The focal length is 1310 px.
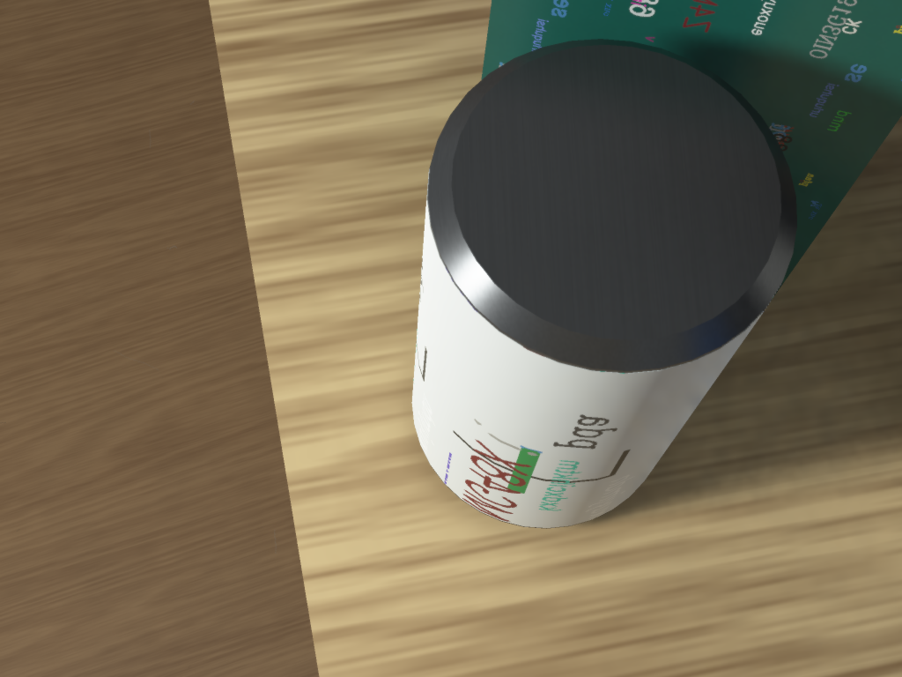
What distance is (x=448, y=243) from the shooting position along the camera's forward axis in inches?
8.88

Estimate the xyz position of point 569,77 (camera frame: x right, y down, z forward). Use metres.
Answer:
(0.021, -0.047, 0.236)

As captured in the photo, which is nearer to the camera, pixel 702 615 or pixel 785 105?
pixel 785 105

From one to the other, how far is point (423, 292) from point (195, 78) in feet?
3.107

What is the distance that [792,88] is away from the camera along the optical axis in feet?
0.869

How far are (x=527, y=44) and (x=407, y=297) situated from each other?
98mm

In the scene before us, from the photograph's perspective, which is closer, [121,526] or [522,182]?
[522,182]

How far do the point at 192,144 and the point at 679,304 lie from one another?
96.0cm

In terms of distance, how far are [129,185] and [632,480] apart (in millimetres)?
883

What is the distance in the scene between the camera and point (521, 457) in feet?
0.901

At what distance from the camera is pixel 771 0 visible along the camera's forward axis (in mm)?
242

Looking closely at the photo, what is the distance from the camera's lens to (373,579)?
32.4cm

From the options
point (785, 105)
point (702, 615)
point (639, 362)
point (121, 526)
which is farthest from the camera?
point (121, 526)

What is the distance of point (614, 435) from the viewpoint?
25.6cm

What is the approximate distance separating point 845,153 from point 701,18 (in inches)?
2.07

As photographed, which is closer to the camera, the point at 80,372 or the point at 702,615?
the point at 702,615

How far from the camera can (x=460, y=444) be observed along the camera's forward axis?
29.2 centimetres

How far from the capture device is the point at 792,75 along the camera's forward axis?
261 millimetres

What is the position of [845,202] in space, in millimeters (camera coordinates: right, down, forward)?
(111, -38, 369)

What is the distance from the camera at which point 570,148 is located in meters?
0.231

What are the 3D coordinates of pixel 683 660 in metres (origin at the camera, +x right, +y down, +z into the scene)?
(0.057, 0.079, 0.320)

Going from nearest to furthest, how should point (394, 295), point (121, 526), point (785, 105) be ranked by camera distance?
point (785, 105), point (394, 295), point (121, 526)

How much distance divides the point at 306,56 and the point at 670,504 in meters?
0.163
